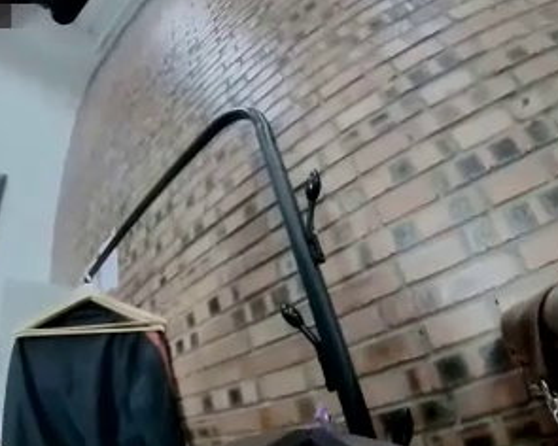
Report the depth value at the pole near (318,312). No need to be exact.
291 mm.

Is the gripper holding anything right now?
No gripper can be clearly made out in this view, so I can't see it holding anything.

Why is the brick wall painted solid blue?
The brick wall isn't blue; its bricks are mostly tan and brown with some darker patches.

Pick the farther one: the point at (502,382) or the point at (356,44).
The point at (356,44).

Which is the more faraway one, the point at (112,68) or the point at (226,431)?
The point at (112,68).

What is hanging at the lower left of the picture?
A dark garment on a hanger

